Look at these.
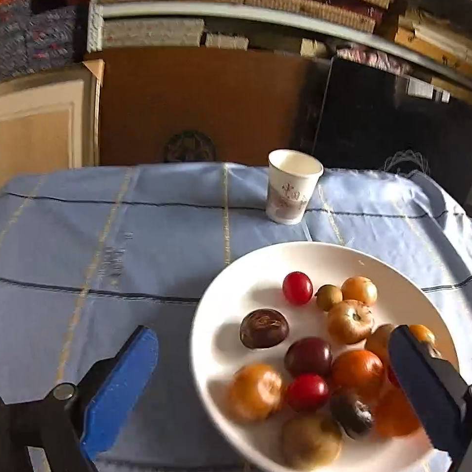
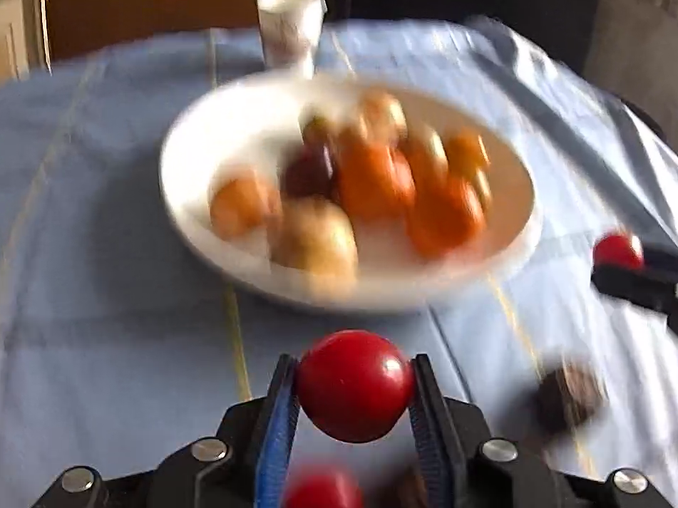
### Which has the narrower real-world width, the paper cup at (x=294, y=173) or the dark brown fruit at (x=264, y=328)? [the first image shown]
dark brown fruit

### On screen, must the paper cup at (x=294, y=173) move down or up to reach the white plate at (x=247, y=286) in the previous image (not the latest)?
down

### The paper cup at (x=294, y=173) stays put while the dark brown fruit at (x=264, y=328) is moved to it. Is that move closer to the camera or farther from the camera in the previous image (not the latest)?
farther

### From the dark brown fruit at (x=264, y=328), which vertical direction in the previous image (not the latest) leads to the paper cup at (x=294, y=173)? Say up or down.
up

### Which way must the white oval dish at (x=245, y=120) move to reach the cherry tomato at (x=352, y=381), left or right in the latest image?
right

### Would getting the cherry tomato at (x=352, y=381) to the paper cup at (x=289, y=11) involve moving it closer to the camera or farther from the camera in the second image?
farther

